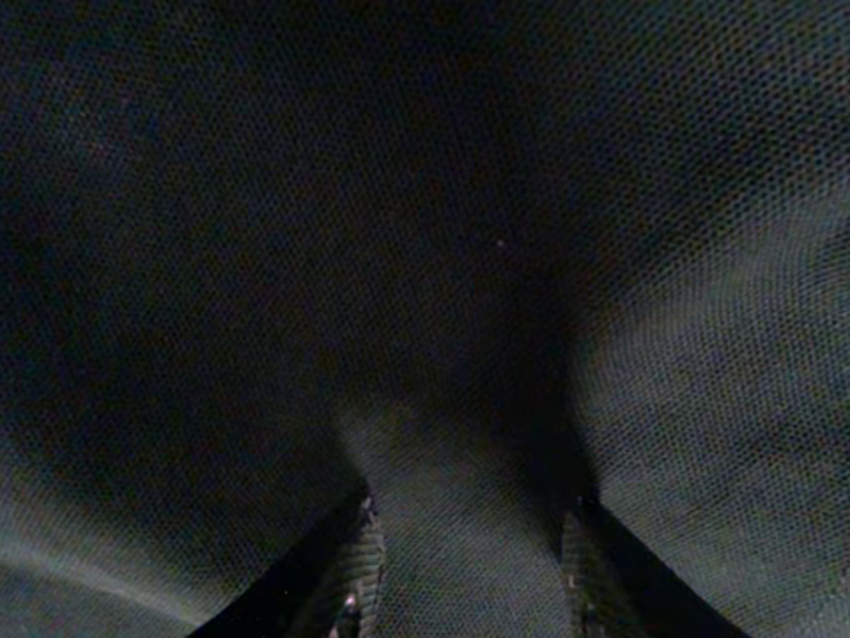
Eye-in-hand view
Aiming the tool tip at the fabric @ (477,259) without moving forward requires 0 cm to the right and 4 cm up.
